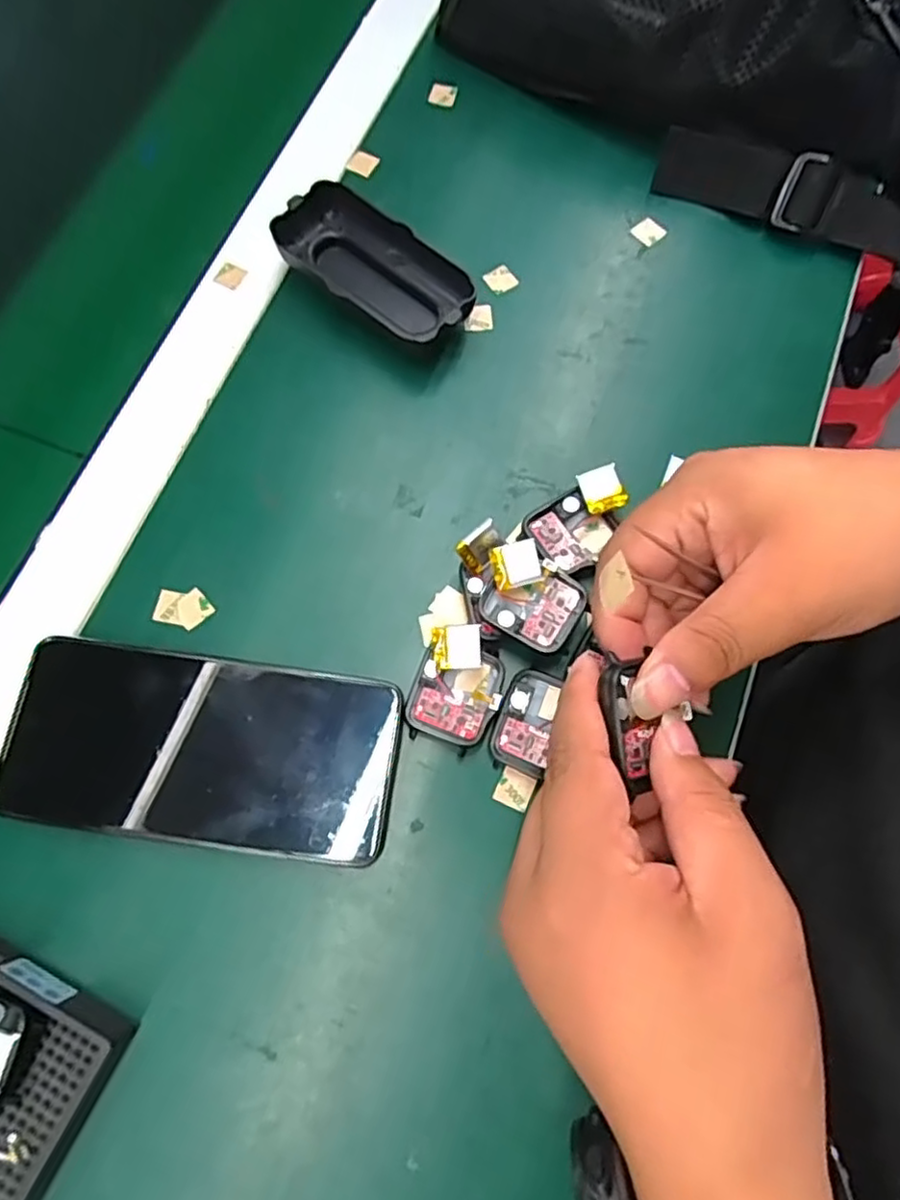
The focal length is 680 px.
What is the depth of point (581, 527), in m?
0.32
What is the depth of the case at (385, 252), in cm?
36.4
